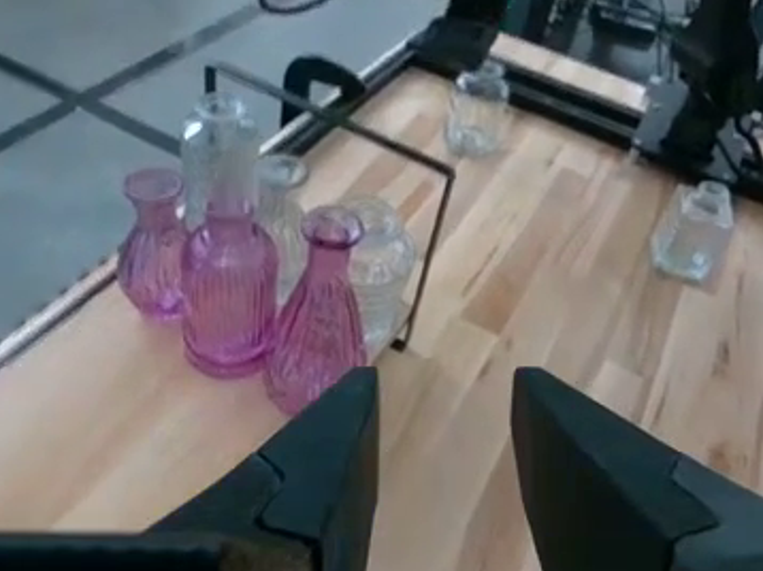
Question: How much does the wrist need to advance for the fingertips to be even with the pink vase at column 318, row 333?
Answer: 0.290 m.

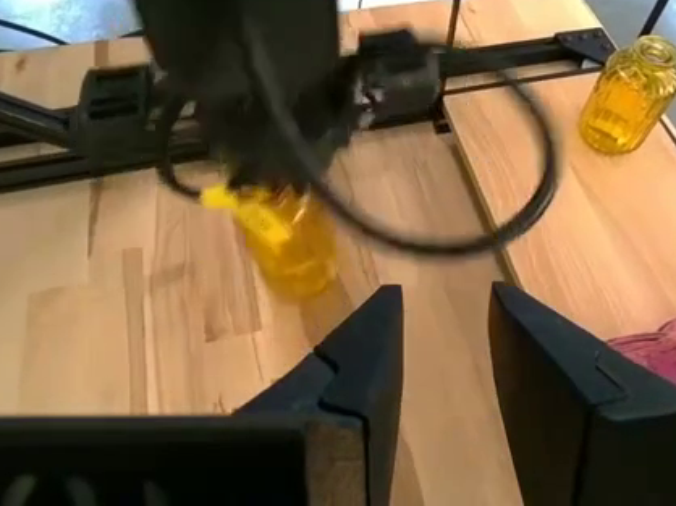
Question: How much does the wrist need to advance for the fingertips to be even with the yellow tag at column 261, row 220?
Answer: 0.219 m.

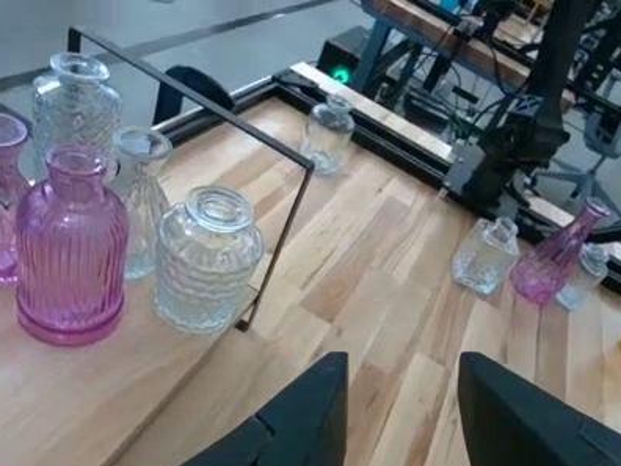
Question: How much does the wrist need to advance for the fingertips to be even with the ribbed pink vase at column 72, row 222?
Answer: 0.185 m.

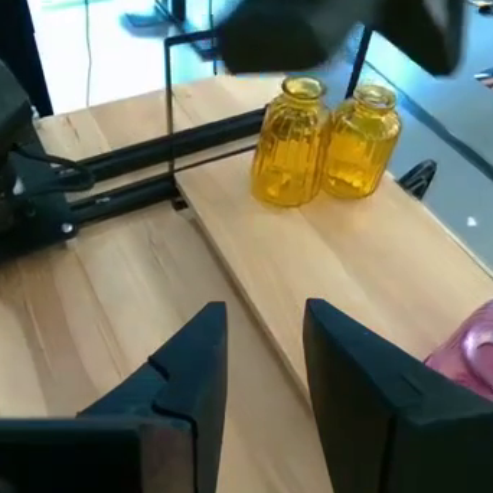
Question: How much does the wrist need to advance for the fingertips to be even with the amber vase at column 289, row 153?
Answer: 0.294 m.

